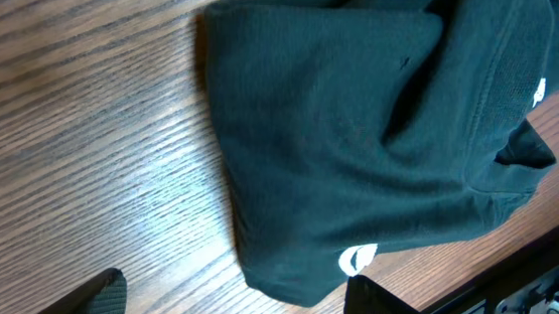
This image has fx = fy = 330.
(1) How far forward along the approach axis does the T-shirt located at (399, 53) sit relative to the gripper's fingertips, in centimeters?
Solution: ~7.5 centimeters
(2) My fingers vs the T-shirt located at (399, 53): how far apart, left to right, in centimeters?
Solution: right: 6.9 centimeters
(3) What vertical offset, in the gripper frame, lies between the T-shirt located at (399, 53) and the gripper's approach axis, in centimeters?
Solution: up: 5.6 centimeters
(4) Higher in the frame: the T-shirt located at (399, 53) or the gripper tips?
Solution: the T-shirt located at (399, 53)
